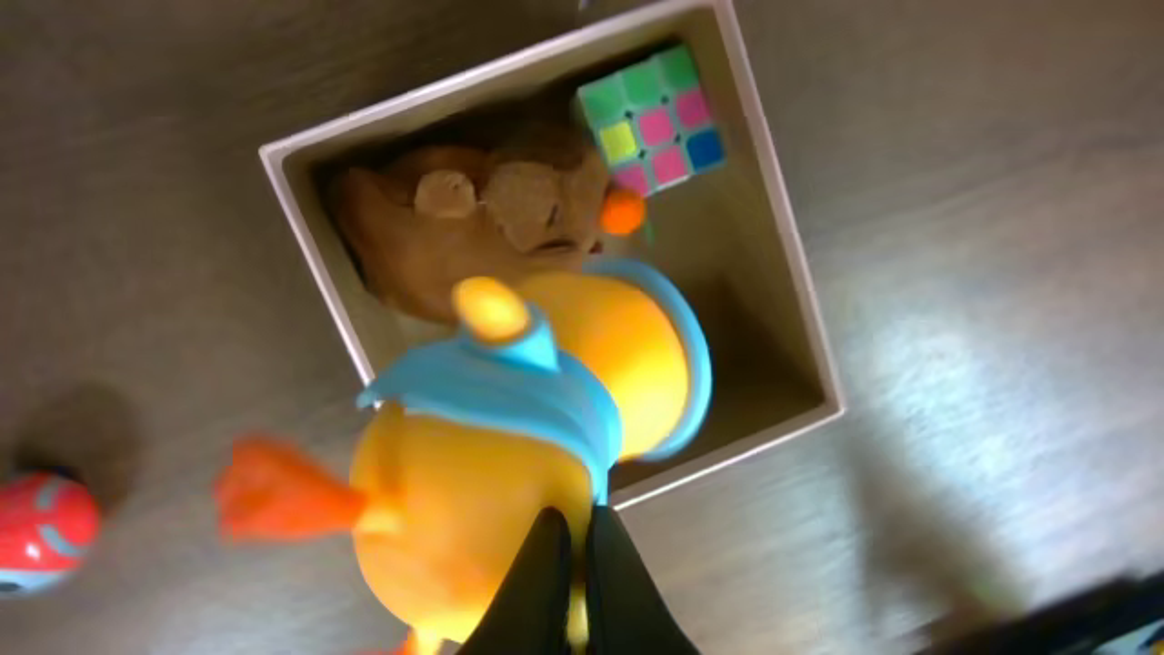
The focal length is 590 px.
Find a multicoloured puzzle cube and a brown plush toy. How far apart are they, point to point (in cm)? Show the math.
Multicoloured puzzle cube: at (644, 106), depth ~ 27.0 cm
Brown plush toy: at (466, 211), depth ~ 24.7 cm
Gap in the image plane ~ 9.3 cm
Depth gap = 27.0 - 24.7 = 2.3 cm
Distance = sqrt(gap in the image plane**2 + depth gap**2) = sqrt(9.3**2 + 2.3**2) = 9.6 cm
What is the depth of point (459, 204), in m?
0.246
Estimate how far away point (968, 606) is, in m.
0.418
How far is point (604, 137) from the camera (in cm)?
27.0
